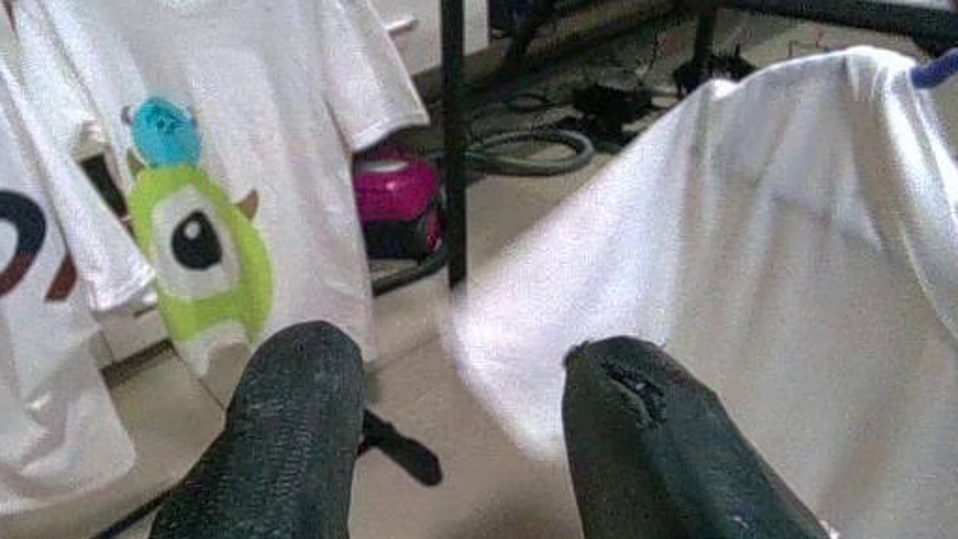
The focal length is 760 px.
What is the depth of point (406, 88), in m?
0.77
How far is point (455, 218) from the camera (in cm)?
106.6
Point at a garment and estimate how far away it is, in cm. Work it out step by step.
Position in the image: (232, 81)
Opposite edges: (120, 186), (385, 36)
Apparent size = √((385 − 120)² + (186 − 36)²) = 305 px
Actual size ≈ 32.8 cm
Distance from the camera = focal length × actual size ÷ apparent size = 760 × 32.8 ÷ 305 = 81.7 cm
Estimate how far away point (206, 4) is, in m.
0.71
